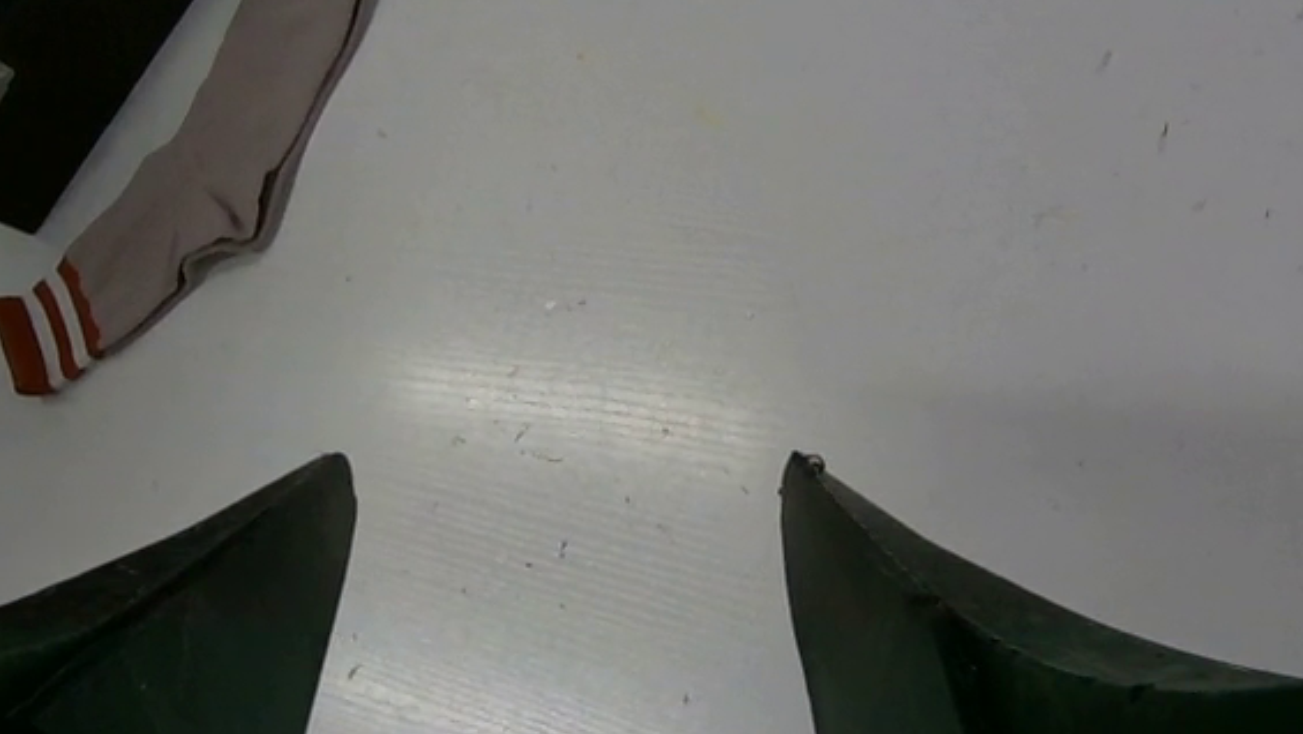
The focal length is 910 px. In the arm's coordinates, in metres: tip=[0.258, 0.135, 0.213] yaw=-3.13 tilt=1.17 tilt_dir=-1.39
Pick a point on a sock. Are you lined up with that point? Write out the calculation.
Sock: pixel (204, 199)
Going straight down, the gripper lands at: (791, 554)
Offset right in the picture ≈ -0.285 m
Offset up in the picture ≈ 0.182 m
Picture right, in the arm's axes = (cos(yaw), sin(yaw)) = (cos(-3.13), sin(-3.13)) = (-1.000, -0.012)
Picture up, in the arm's axes = (-sin(yaw), cos(yaw)) = (0.012, -1.000)
Move = offset right × picture right + offset up × picture up = -0.285 × (-1.000, -0.012) + 0.182 × (0.012, -1.000) = (0.287, -0.179) m
Target = tip + move = (0.258, 0.135) + (0.287, -0.179) = (0.545, -0.044) m
Length of the move = √(0.287² + (-0.179)²) = 0.338 m
Lined up (within 0.02 m)? 0.338 ≥ 0.02, so no
